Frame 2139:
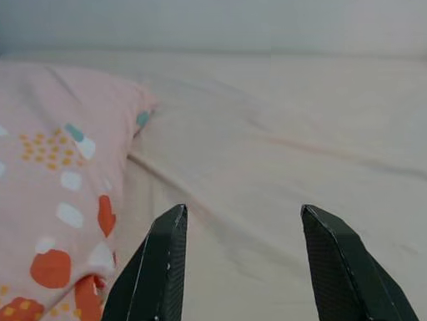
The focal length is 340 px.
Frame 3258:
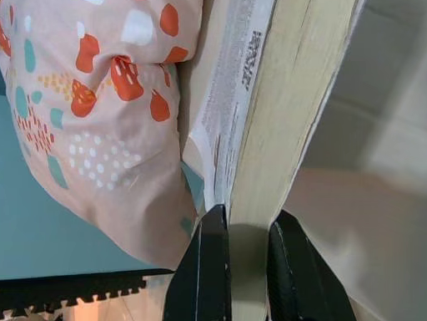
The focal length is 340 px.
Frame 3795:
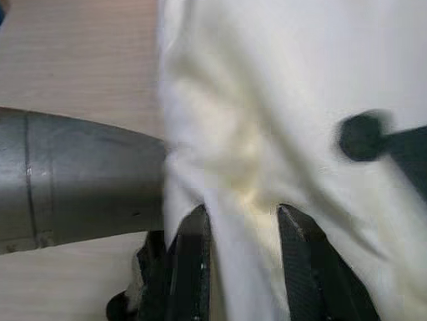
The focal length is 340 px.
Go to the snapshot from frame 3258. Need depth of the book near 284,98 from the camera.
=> 2.9 in
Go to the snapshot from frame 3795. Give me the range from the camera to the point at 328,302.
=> 2.8 in
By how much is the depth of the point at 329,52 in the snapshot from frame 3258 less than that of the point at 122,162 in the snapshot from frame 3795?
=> 4.7 in
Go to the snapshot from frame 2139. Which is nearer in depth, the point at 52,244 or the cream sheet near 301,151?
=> the point at 52,244
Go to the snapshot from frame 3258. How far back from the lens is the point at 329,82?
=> 2.9 in
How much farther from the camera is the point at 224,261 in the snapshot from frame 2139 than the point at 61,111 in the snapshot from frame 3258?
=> 2.2 in
